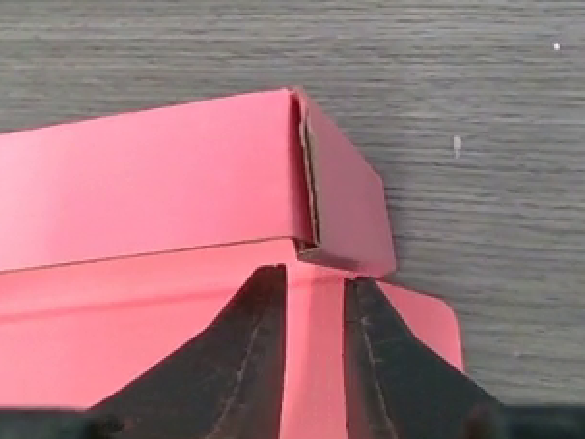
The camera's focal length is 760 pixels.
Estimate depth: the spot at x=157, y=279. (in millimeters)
Looks like 198 millimeters.
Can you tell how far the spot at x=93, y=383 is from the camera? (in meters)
Estimated at 0.197 meters.
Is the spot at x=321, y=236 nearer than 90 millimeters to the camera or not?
no
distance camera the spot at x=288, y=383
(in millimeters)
182 millimeters.
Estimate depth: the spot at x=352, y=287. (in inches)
Around 5.3 inches.
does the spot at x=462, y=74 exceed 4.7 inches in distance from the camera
yes
